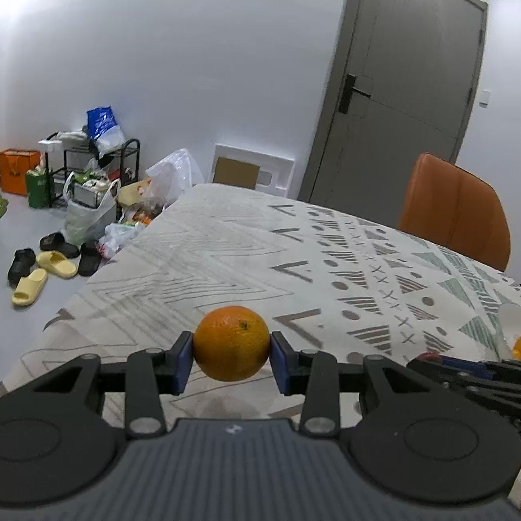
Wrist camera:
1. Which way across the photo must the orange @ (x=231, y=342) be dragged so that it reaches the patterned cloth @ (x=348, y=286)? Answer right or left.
right
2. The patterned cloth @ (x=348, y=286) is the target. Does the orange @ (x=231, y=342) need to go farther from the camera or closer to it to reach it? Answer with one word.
farther
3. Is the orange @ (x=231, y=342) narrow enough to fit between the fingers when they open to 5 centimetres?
yes
